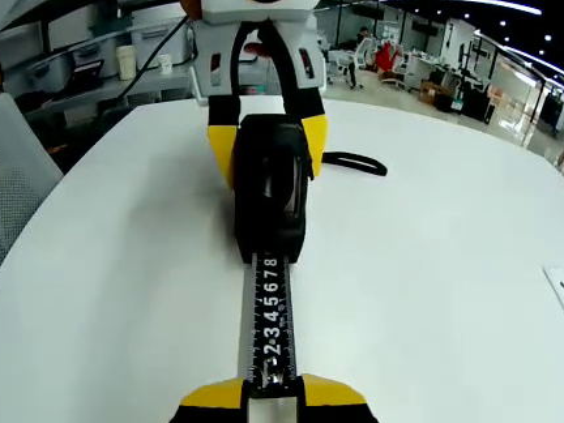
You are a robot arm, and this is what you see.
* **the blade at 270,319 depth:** 14.0 centimetres
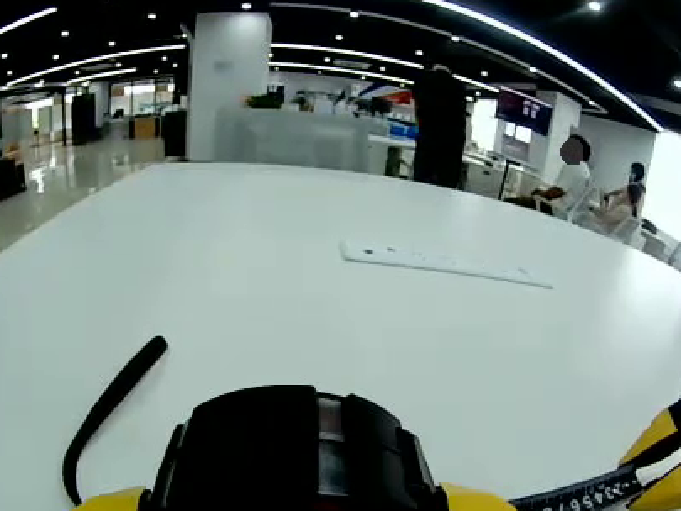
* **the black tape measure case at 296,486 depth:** 6.2 centimetres
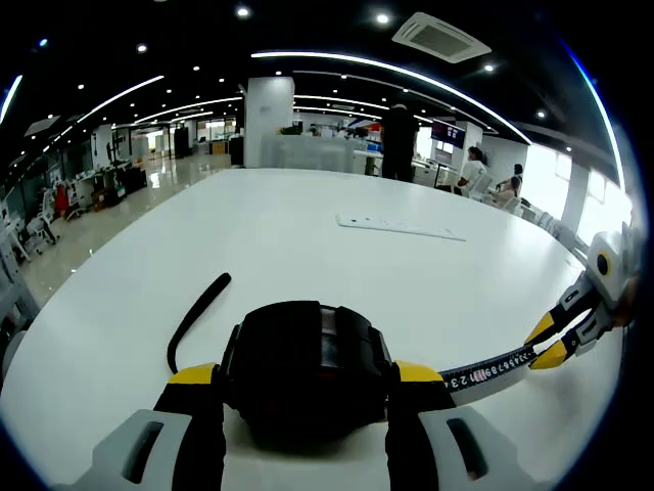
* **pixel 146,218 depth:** 36.9 centimetres
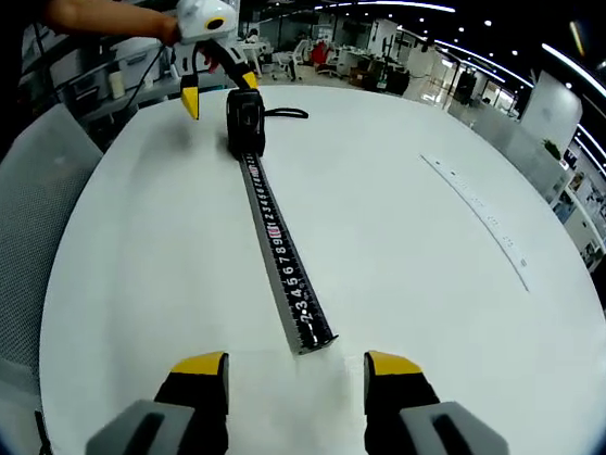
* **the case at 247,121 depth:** 25.5 centimetres
